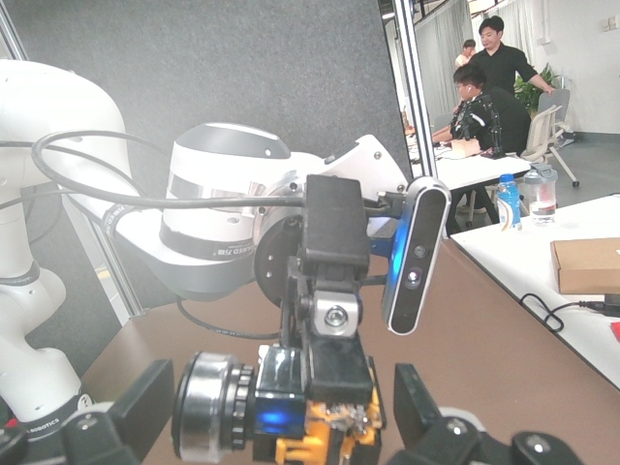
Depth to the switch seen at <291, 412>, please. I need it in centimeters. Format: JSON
{"result_cm": 16.1}

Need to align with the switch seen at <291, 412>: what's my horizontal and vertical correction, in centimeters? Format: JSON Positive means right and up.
{"right_cm": 0.2, "up_cm": -1.6}

